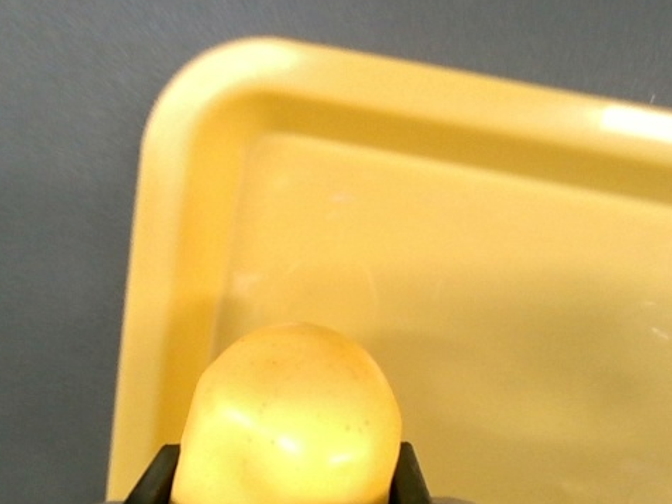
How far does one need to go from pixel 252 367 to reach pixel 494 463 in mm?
119

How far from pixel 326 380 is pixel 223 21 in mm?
127

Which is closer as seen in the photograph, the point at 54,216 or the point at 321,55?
the point at 321,55

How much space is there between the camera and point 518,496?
0.675ft

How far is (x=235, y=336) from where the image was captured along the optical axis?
198mm

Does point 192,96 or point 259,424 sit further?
point 192,96

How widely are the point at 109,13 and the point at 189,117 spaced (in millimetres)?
60

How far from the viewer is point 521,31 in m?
0.186

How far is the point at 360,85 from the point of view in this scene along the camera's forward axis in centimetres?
16.3

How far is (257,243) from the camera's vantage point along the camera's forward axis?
194mm

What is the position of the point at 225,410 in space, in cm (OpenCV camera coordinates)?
(-2.7, 3.8, 12.9)

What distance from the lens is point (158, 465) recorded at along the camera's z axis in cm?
13.9

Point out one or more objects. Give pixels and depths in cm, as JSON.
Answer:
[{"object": "tray", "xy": [503, 297], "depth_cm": 19.5}, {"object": "potato", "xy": [285, 444], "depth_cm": 12.3}]

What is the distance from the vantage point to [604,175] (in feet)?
0.597

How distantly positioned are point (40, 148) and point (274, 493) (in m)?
0.150

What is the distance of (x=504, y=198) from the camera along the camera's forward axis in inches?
7.53

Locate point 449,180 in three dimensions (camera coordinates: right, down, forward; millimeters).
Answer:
(39, -24, 191)

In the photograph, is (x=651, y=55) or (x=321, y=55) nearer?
(x=321, y=55)
